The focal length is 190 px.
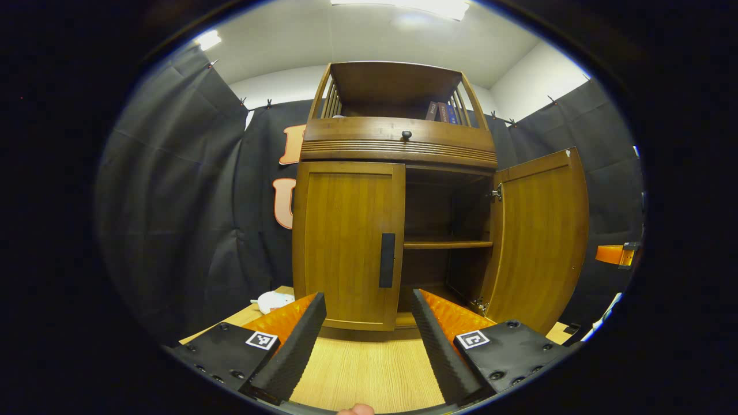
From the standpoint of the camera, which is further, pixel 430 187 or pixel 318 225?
pixel 430 187

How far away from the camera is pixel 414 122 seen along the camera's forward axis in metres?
0.473

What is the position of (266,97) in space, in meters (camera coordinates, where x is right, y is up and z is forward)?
(-0.903, 1.143, 1.159)

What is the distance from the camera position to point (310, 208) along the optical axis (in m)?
0.461

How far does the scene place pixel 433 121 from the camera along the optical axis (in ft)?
1.533

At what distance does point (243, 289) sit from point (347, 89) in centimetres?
141.0

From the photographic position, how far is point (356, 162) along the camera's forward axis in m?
0.467

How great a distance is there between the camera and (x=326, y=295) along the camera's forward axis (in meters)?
0.448

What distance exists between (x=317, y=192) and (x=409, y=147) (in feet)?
0.911

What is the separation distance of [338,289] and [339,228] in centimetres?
18.6

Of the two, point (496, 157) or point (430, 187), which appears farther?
point (430, 187)

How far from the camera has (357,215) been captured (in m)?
0.459

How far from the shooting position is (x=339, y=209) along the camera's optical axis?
46.1cm

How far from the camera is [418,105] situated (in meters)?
0.831

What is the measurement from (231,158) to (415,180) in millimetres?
1080

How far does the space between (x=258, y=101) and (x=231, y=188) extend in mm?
1011

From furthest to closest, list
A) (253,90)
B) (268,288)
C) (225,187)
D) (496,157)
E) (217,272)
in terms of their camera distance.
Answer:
(253,90)
(268,288)
(225,187)
(217,272)
(496,157)

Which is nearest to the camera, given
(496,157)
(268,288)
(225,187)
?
(496,157)

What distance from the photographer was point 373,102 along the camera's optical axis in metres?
0.853

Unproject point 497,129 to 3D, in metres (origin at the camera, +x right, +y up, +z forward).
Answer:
(0.934, 0.663, 0.956)

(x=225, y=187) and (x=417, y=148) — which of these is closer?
(x=417, y=148)

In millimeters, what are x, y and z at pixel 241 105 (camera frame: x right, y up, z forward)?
(-902, 852, 874)

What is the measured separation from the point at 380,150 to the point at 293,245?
0.369 metres
